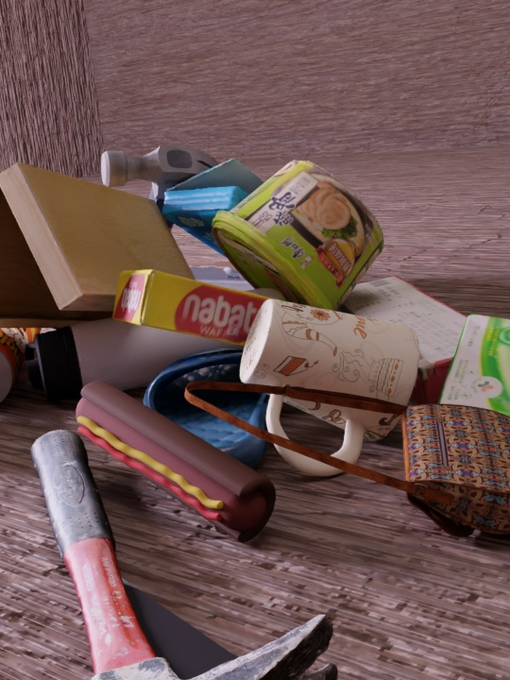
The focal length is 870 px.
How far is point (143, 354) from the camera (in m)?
0.739
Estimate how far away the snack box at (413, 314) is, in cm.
74.1
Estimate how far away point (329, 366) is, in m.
0.527
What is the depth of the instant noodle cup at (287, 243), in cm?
78.7
